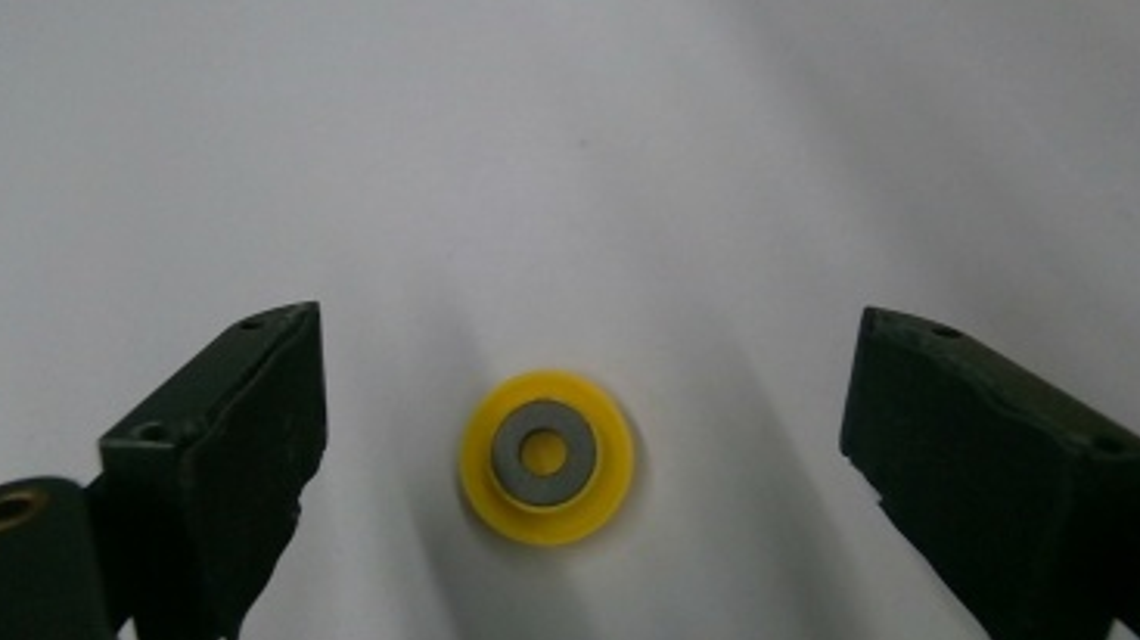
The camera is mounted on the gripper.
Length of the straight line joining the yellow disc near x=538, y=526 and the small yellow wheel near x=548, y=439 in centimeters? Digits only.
1.5

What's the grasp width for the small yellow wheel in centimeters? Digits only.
3.0

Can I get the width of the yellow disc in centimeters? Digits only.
3.0

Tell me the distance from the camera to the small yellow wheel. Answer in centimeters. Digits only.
12.1

